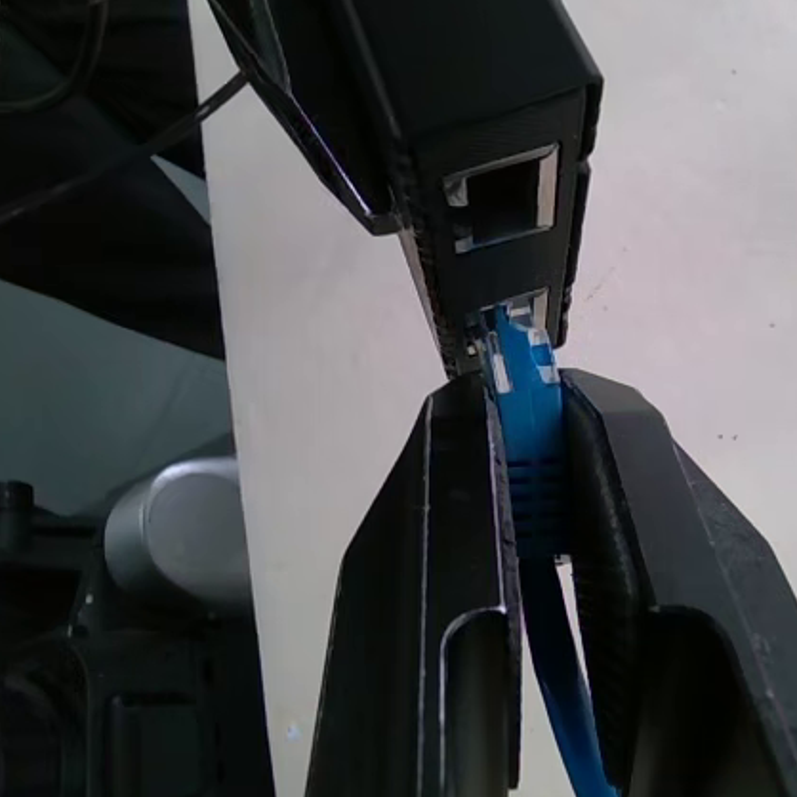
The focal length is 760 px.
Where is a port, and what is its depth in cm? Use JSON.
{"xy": [502, 201], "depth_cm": 8.8}
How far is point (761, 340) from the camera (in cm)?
21.3
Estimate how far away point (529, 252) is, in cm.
9.3
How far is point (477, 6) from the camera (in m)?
0.075
